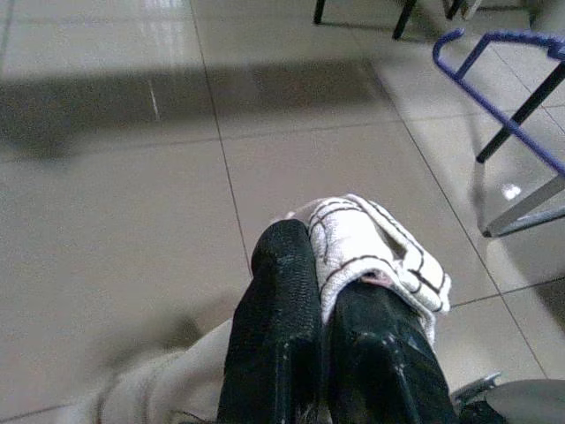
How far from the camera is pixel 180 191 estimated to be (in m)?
0.841

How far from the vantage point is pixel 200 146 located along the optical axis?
0.910 m

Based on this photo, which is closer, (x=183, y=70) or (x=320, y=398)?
(x=320, y=398)

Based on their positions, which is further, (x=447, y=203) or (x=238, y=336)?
(x=447, y=203)

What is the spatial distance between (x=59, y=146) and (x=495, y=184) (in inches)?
44.32

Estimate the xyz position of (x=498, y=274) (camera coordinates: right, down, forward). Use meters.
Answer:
(0.510, 0.140, 0.850)

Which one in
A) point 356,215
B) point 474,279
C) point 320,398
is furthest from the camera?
point 474,279

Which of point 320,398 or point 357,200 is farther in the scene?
point 357,200

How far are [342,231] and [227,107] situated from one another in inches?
37.99

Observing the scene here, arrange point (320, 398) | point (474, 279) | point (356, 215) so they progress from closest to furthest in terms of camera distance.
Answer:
1. point (320, 398)
2. point (356, 215)
3. point (474, 279)

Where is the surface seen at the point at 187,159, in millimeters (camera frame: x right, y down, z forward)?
(-234, -135, 885)

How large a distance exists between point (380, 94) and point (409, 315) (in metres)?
1.135

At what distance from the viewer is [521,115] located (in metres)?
0.915

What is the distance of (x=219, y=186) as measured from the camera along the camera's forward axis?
86.1cm

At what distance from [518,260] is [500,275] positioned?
7.3 centimetres

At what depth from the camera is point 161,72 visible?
1016mm

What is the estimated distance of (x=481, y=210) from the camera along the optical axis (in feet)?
3.056

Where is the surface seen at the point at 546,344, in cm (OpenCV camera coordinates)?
(57.3, 27.9, 77.9)

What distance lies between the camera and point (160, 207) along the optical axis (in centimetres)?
81.7

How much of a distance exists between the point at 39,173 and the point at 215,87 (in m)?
0.491

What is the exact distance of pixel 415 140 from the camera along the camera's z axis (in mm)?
1019

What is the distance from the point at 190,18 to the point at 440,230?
3.264ft

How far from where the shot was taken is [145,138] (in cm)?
89.9
